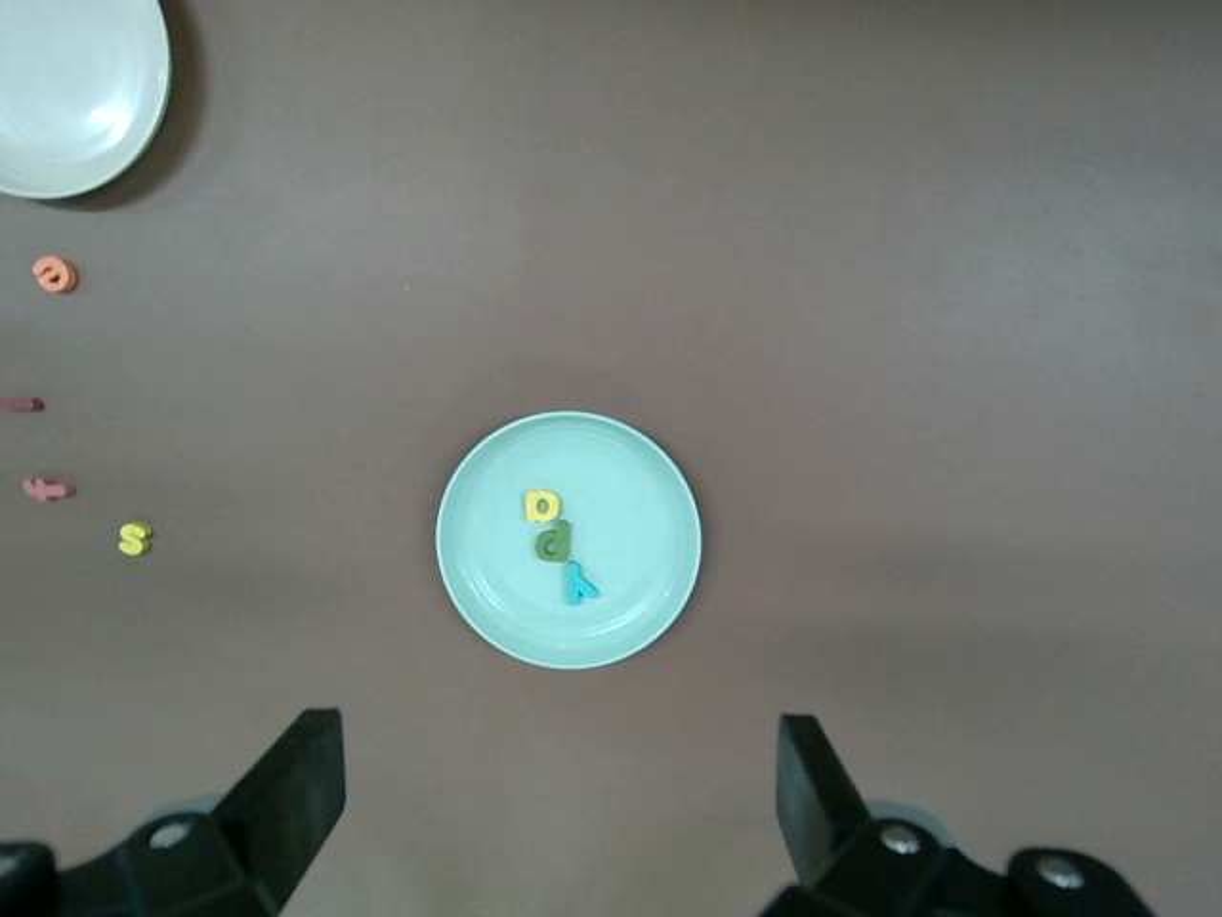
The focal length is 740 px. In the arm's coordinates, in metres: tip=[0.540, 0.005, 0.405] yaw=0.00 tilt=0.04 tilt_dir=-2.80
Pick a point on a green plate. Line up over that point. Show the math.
Green plate: pixel (640, 501)
Going straight down, the gripper lands at: (616, 471)
Offset right in the image ≈ 0.018 m
Offset up in the image ≈ -0.023 m
Image right, in the arm's axes = (cos(yaw), sin(yaw)) = (cos(0.00), sin(0.00)) = (1.000, 0.000)
Image up, in the arm's axes = (-sin(yaw), cos(yaw)) = (0.000, 1.000)
Move = offset right × image right + offset up × image up = 0.018 × (1.000, 0.000) + (-0.023) × (0.000, 1.000) = (0.018, -0.023) m
Target = tip + move = (0.540, 0.005) + (0.018, -0.023) = (0.558, -0.018) m
Length of the move = √(0.018² + (-0.023)²) = 0.029 m
Lined up before the move (within 0.02 m)? 0.029 ≥ 0.02, so no
